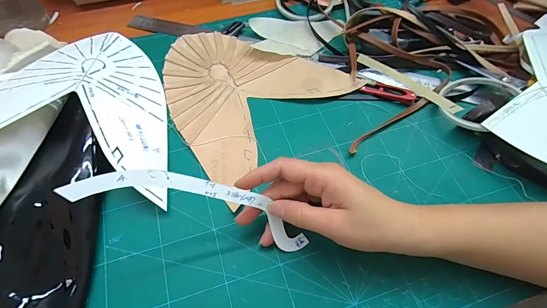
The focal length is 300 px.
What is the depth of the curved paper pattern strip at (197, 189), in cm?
24.3
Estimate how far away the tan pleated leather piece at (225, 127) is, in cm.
36.7
